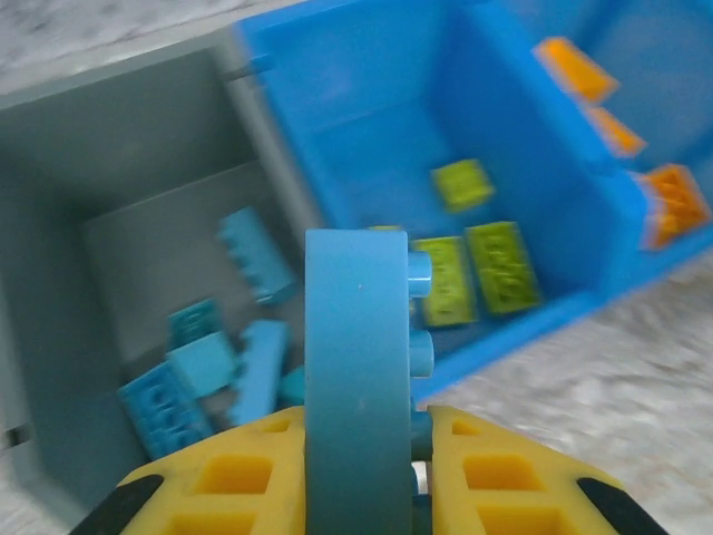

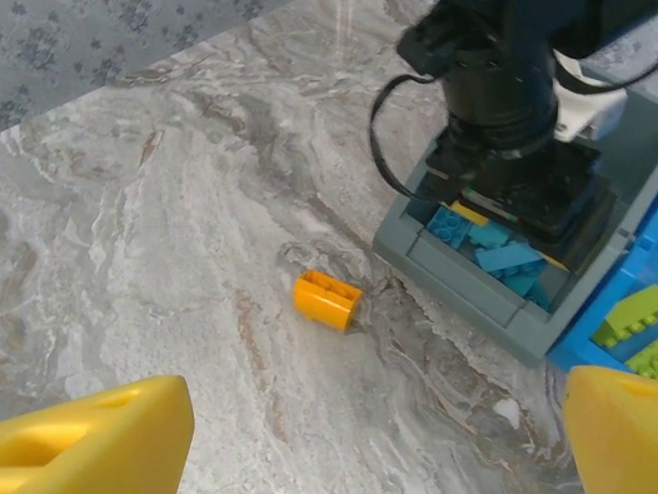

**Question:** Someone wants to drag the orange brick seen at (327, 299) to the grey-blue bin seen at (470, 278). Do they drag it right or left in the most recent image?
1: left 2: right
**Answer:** 2

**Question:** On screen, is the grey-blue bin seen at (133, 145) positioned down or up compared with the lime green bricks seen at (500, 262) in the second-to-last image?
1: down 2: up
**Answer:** 2

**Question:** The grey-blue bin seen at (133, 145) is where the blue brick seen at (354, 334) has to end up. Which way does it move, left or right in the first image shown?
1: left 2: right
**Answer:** 1

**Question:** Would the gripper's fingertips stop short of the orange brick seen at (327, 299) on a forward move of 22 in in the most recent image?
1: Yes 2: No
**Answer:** 2

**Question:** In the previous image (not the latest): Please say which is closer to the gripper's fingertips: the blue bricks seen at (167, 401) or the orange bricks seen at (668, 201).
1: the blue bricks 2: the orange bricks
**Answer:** 1

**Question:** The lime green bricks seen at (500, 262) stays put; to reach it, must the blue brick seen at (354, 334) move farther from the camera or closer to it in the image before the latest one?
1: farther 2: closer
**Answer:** 1

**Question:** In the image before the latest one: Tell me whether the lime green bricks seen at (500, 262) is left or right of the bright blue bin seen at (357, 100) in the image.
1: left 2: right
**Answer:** 2

